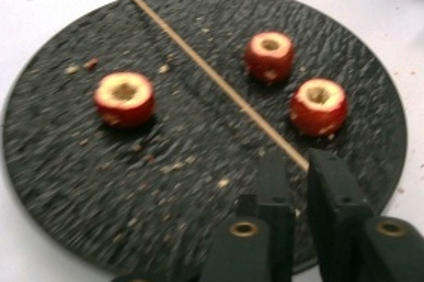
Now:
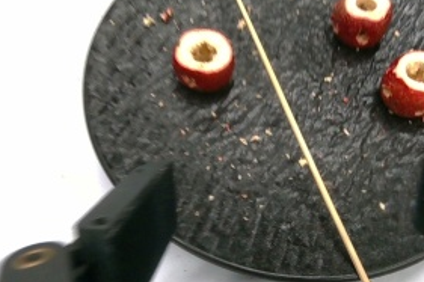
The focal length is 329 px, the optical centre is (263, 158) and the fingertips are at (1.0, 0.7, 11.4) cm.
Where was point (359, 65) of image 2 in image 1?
[272, 97]
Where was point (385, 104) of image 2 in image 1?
[295, 127]
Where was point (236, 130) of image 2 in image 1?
[158, 160]
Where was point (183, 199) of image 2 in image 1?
[102, 226]
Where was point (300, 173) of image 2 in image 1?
[220, 193]
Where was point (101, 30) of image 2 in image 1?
[22, 79]
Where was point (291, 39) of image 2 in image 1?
[210, 79]
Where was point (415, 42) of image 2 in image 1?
[318, 75]
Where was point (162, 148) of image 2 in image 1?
[83, 181]
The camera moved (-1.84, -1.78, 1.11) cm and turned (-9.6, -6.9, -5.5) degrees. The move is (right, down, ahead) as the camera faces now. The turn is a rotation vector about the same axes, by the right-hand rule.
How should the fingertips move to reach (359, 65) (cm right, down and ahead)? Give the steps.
In image 1: (272, 97)
Lens distortion: small
Without the rotation = (272, 97) rotated by (9.6, 6.9, 5.5) degrees = (322, 40)
Shift in x = 322 - 359 = -37 px
Pixels from centre = 322 - 263 = 59 px
Depth = (focal length × move right - pixels from centre × move ahead) / shift = (329 × (-1.84) - 59 × 1.11) / (-37) = (-605.36 - 65.49) / (-37) = -670.85 / (-37) = 18.1 cm
Right of the camera = (x - centre x) × depth / focal length = (359 - 263) × 18.1 / 329 = 5.3 cm
Down from the camera = (y - centre y) × depth / focal length = (65 - 158) × 18.1 / 329 = -5.1 cm
Offset = (right, down, depth) - fingertips = (5.3, -5.1, 18.1) - (1.0, 0.7, 11.4) = (4.3, -5.8, 6.7) cm
Would the fingertips close on that exact spot? no
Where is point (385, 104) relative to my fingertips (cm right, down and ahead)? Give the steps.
In image 1: (295, 127)
Lens distortion: small
Without the rotation = (295, 127) rotated by (9.6, 6.9, 5.5) degrees = (343, 74)
Shift in x = 343 - 385 = -42 px
Pixels from centre = 343 - 263 = 80 px
Depth = (focal length × move right - pixels from centre × move ahead) / shift = (329 × (-1.84) - 80 × 1.11) / (-42) = (-605.36 - 88.8) / (-42) = -694.16 / (-42) = 16.5 cm
Right of the camera = (x - centre x) × depth / focal length = (385 - 263) × 16.5 / 329 = 6.1 cm
Down from the camera = (y - centre y) × depth / focal length = (104 - 158) × 16.5 / 329 = -2.7 cm
Offset = (right, down, depth) - fingertips = (6.1, -2.7, 16.5) - (1.0, 0.7, 11.4) = (5.1, -3.4, 5.1) cm
Would the fingertips close on that exact spot? no
